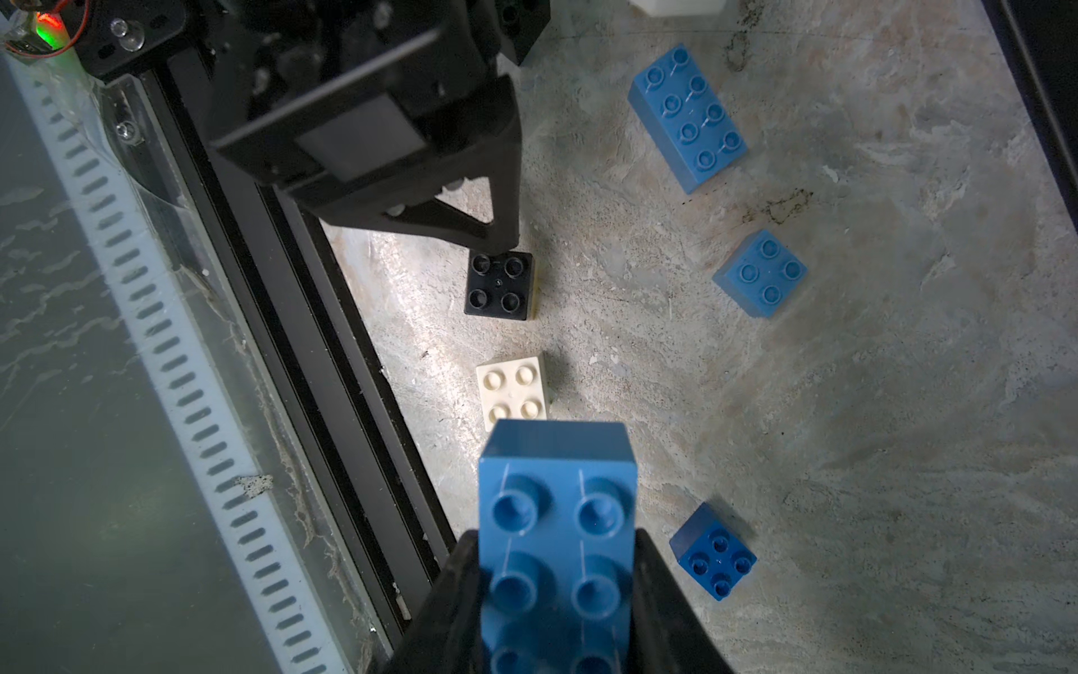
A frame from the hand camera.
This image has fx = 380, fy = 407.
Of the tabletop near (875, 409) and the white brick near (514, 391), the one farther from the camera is the tabletop.
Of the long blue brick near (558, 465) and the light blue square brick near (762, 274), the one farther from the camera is the light blue square brick.
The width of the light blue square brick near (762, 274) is 3.5 cm.
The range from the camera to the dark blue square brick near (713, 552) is 21.0 cm.
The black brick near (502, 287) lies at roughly 20.1 cm from the camera.
